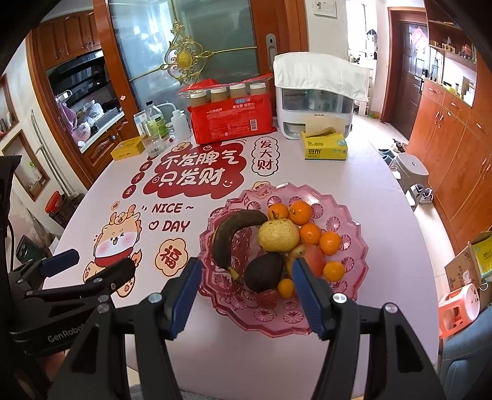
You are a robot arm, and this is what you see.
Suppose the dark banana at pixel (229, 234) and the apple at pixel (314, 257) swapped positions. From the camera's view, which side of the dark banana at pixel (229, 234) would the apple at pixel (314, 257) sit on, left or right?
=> left
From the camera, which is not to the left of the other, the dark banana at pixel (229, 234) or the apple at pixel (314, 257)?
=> the apple
